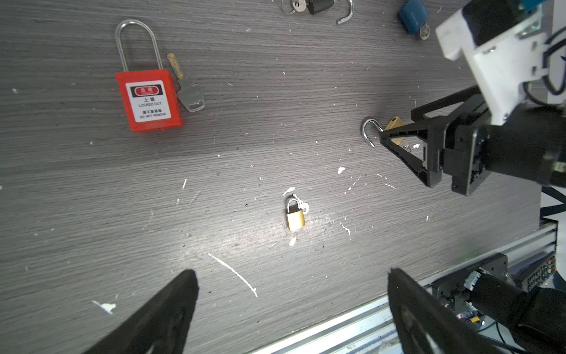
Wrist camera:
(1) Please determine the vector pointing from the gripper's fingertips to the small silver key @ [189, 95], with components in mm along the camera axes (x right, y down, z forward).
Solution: (-98, -119, 100)
